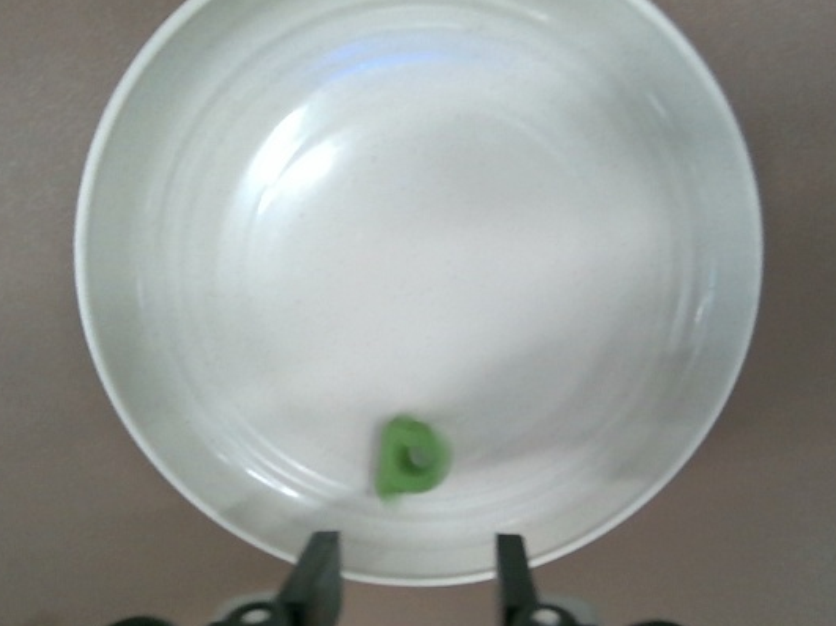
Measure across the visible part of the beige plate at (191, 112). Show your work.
True size ≈ 19.6 cm
Edges: (76, 277), (761, 277)
Size in the image = 761 - 76 = 685 px
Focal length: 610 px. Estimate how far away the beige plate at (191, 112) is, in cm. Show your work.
Depth = focal length · true size / size in the image = 610 · 19.6 / 685 = 17.5 cm
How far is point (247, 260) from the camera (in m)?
0.191
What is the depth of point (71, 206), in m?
0.187
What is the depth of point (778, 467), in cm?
23.6
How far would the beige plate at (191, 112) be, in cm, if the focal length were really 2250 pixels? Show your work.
Depth = focal length · true size / size in the image = 2250 · 19.6 / 685 = 64.4 cm
